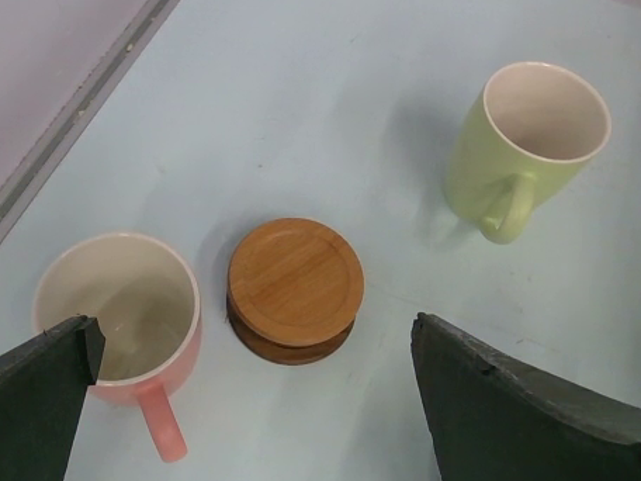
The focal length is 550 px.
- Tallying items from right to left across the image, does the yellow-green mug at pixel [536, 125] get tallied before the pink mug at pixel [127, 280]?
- Yes
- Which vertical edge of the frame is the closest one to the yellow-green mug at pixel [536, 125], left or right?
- Right
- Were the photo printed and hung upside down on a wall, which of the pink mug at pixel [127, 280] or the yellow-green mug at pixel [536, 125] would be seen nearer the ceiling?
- The pink mug
